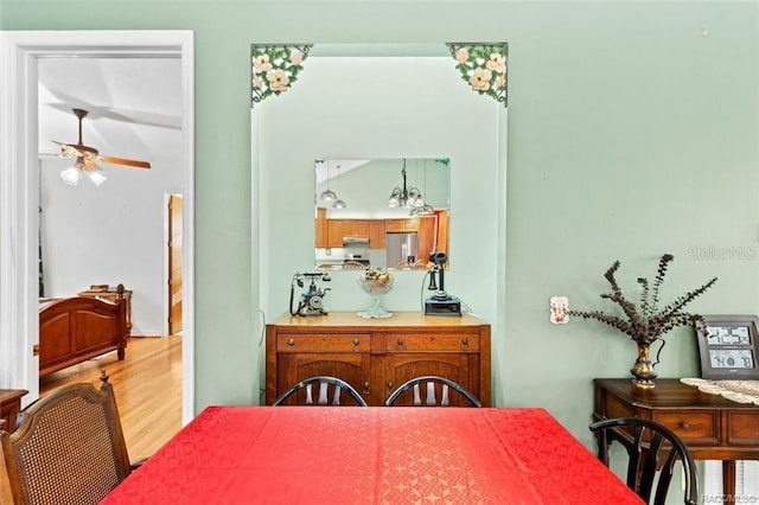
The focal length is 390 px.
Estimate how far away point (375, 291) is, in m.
2.615
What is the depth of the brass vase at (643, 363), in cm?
182.7
